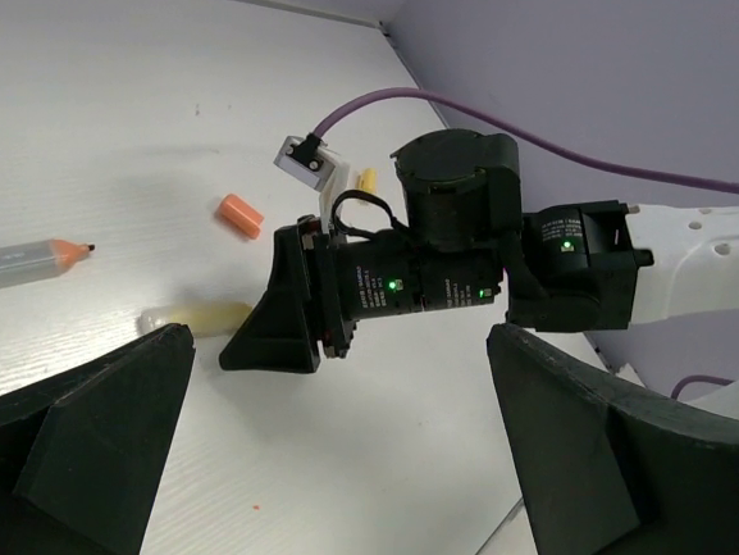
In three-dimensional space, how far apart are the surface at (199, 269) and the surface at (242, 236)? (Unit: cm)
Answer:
about 6.1 centimeters
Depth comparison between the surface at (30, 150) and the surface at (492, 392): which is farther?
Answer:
the surface at (492, 392)
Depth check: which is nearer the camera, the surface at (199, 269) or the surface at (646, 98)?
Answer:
the surface at (199, 269)
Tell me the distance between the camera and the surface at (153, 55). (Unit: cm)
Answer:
about 51.3 centimeters
